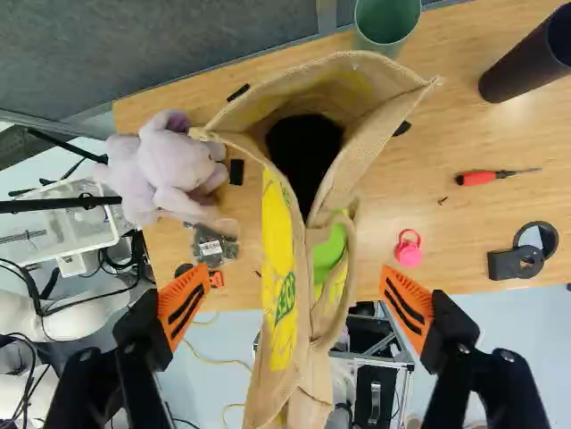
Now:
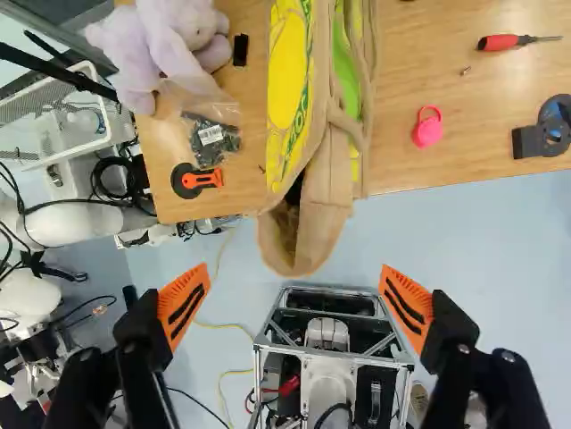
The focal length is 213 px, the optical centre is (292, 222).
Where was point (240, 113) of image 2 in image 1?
[237, 225]
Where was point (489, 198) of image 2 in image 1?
hidden
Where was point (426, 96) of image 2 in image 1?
[407, 221]
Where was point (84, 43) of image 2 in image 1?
[86, 129]
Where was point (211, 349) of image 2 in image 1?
[215, 384]
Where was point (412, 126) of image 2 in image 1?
[394, 246]
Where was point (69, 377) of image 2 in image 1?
on the gripper
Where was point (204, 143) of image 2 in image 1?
[205, 253]
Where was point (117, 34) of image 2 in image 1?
[121, 178]
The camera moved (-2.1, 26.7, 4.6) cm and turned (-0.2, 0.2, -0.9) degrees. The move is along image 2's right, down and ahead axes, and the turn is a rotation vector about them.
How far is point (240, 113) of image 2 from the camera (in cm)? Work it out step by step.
In image 1: (237, 225)
Lens distortion: small
Corrected for the turn = (237, 225) rotated by (0.2, -0.2, 0.9) degrees = (236, 223)
Shift in y = 223 - 113 = 110 px
Pixels from centre = 223 - 222 = 1 px
Depth = (focal length · move down - pixels from centre · move ahead) / shift = (213 · 26.7 - 1 · 4.6) / 110 = (5687.1 - 4.6) / 110 = 5682.5 / 110 = 51.7 cm
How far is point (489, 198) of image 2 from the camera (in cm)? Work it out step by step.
In image 1: hidden, so can't triangulate
Depth by eye ≈ 108.8 cm
